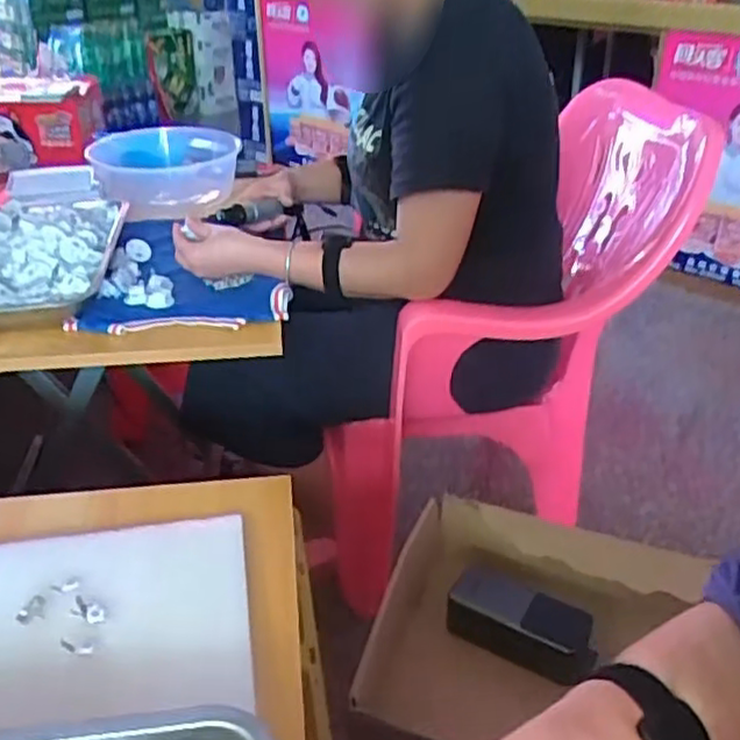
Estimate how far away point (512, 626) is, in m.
0.764
